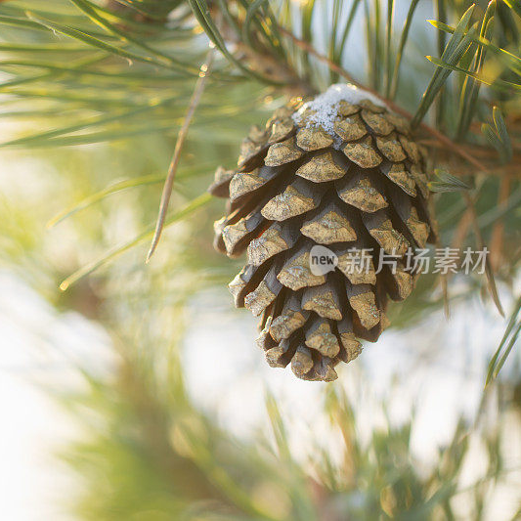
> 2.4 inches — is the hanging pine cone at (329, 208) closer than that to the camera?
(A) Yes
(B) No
(B)
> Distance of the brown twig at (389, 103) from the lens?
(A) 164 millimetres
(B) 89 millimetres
(A)
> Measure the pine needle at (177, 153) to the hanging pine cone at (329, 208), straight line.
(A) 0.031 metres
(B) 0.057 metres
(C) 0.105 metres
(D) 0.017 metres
(A)
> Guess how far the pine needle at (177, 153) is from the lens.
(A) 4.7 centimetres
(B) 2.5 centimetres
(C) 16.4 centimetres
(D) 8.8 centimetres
(C)
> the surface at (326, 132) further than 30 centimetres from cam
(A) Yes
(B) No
(B)
